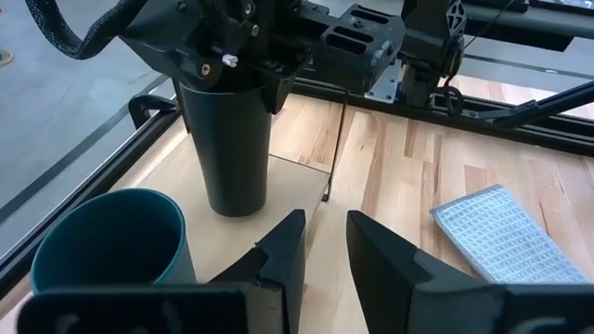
- fingertip-to-teal cup at [107, 243] lateral offset: left by 14.6 cm
- fingers to the teal cup at [107, 243] forward along the gripper's pointing direction: 8.3 cm
